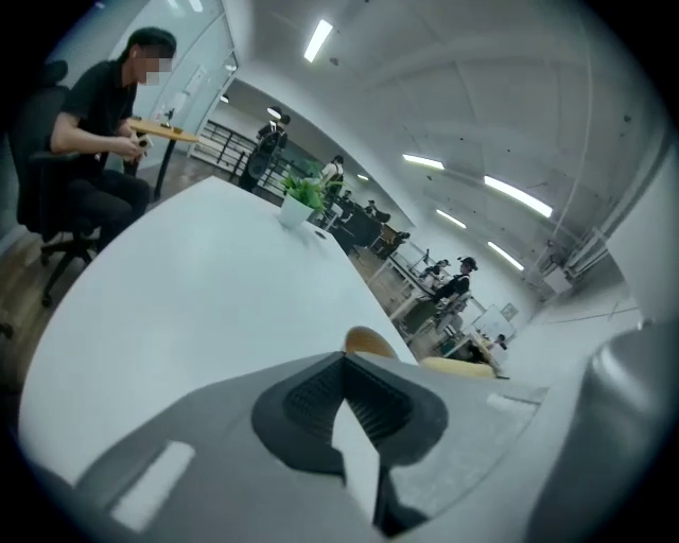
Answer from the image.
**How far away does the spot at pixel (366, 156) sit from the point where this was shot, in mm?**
Approx. 3588 mm

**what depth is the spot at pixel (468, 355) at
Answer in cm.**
Approx. 272.9 cm

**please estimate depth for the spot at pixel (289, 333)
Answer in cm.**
Approx. 20.6 cm

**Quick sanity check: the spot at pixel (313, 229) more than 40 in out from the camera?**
No

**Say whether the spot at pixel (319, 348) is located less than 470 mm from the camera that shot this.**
Yes

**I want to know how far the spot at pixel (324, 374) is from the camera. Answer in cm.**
Approx. 8.2 cm

